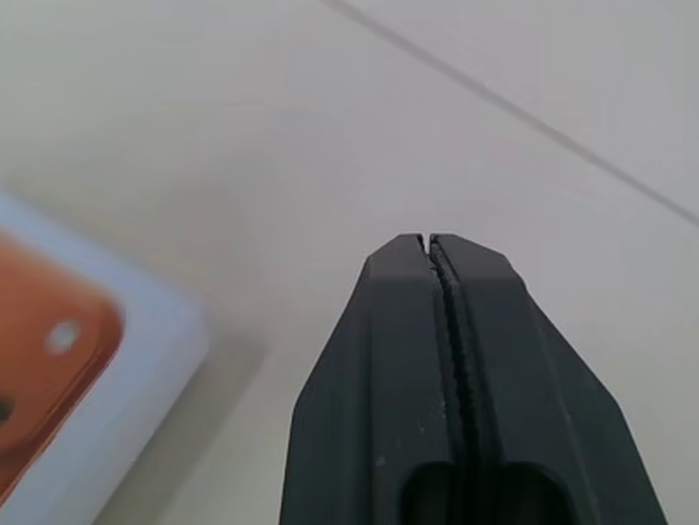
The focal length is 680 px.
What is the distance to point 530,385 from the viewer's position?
0.213 feet

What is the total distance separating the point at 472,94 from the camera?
0.266m

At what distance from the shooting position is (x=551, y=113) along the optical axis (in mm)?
267

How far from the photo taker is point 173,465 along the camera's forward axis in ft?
0.612

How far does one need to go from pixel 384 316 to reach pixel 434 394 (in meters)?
0.011

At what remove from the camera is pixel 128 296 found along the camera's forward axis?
170 mm

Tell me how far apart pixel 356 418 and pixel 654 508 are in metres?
0.027

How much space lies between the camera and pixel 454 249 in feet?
0.280

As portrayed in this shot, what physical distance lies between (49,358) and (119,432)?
0.077 ft

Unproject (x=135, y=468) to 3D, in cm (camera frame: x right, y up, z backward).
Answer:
(-5.6, -5.4, -18.4)

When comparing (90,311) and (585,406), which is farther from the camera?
(90,311)

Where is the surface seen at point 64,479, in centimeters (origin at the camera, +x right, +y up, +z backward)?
(-6.0, -4.6, -14.8)

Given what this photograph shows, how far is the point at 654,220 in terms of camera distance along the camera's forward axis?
0.247 metres

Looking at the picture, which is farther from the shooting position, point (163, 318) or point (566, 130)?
point (566, 130)

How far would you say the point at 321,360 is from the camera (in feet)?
0.235

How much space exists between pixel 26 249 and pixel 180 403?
5.8 cm

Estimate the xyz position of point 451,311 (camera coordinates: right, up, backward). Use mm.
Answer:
(11, -5, -74)

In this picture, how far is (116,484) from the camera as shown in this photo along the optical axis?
17.6 centimetres

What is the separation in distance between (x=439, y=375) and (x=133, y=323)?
0.388 ft

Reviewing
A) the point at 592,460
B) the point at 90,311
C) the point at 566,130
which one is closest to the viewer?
the point at 592,460

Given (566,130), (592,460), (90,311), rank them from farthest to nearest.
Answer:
(566,130)
(90,311)
(592,460)
